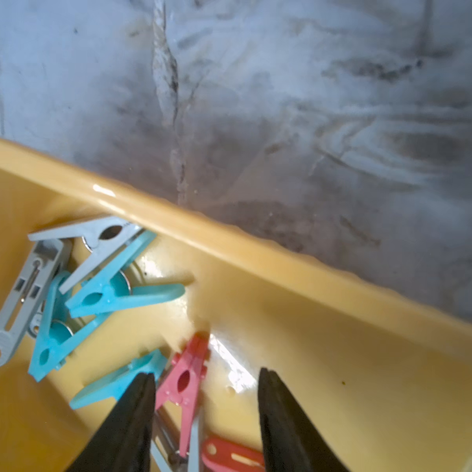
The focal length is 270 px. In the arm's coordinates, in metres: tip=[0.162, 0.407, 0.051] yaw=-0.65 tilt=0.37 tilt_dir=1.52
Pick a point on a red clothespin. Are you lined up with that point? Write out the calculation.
Red clothespin: at (180, 386)
Spot straight below the gripper: (223, 341)
Gap right in the image: about -0.016 m
Gap up in the image: about -0.016 m
Image right, in the arm's axes = (cos(yaw), sin(yaw)) = (cos(-0.65), sin(-0.65)) = (0.796, -0.605)
Image up, in the arm's axes = (-sin(yaw), cos(yaw)) = (0.605, 0.796)
Move = gap right * image right + gap up * image up = -0.016 * (0.796, -0.605) + (-0.016) * (0.605, 0.796) = (-0.022, -0.003) m
New position = tip + move = (0.162, 0.407) + (-0.022, -0.003) = (0.140, 0.404) m
Distance to move = sqrt((-0.022)^2 + (-0.003)^2) = 0.022 m
Lined up (within 0.02 m)? 0.022 >= 0.02, so no
